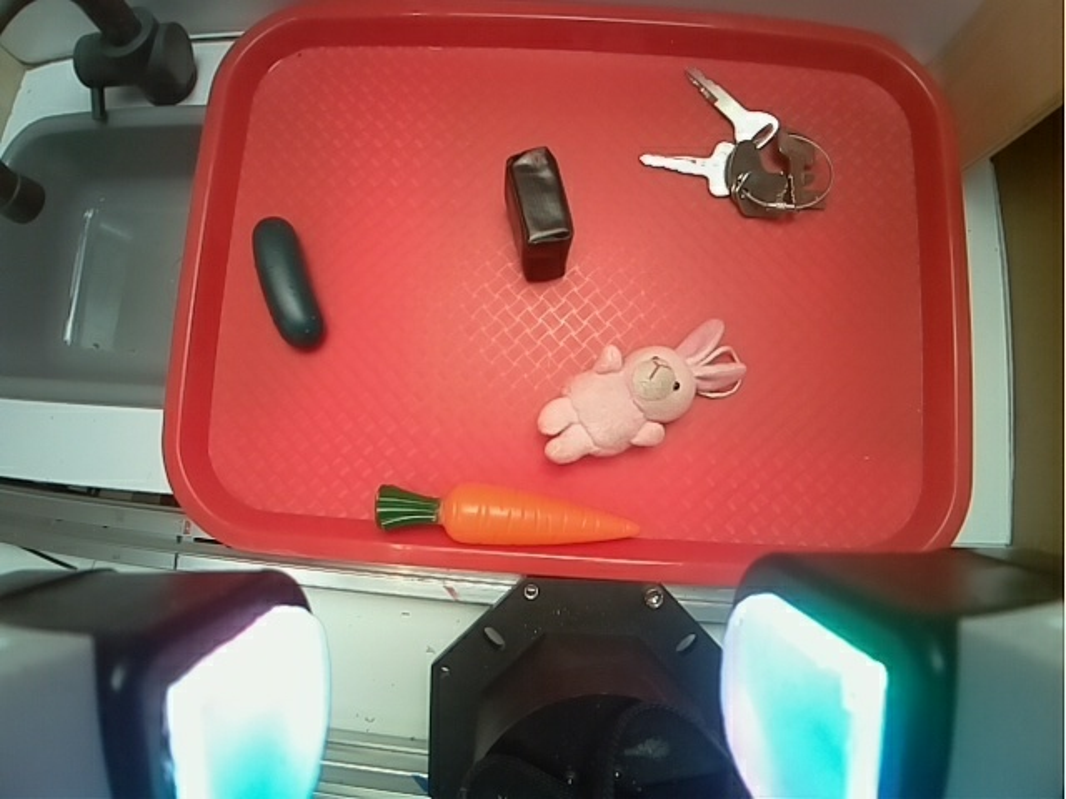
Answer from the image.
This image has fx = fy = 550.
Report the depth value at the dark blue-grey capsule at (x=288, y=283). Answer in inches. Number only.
10.7

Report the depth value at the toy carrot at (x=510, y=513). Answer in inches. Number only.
9.9

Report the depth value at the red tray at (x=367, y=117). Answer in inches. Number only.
11.8

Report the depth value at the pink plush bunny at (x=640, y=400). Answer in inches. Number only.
9.8

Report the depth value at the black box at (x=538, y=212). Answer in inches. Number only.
9.9

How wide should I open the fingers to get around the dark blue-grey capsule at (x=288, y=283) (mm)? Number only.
23

